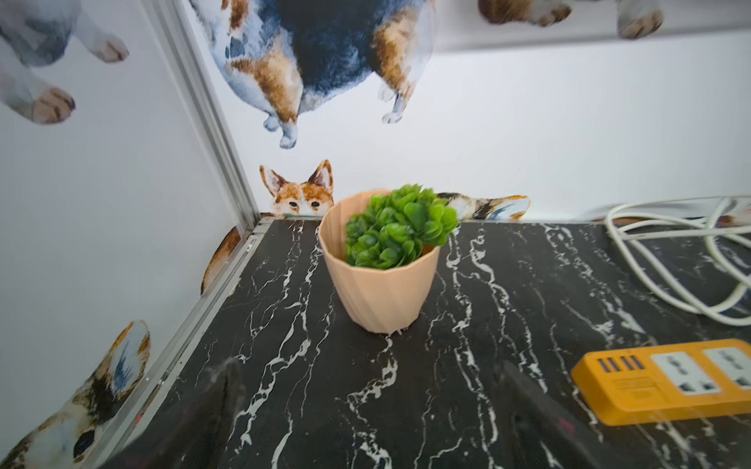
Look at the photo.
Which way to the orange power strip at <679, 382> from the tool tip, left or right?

right

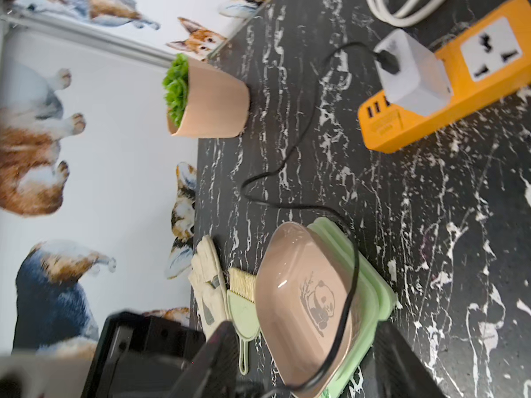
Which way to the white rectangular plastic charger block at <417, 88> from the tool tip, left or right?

right

